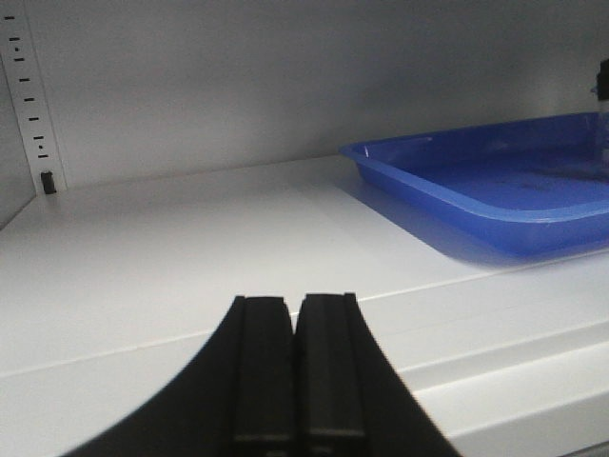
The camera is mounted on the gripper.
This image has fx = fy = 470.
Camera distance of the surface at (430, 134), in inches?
19 in.
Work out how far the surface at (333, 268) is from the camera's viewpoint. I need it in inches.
11 in.
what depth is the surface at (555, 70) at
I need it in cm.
65 cm.
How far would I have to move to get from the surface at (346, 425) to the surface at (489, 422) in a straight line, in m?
0.11 m.
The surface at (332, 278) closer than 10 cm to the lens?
No.
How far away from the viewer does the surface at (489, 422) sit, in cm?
16 cm.
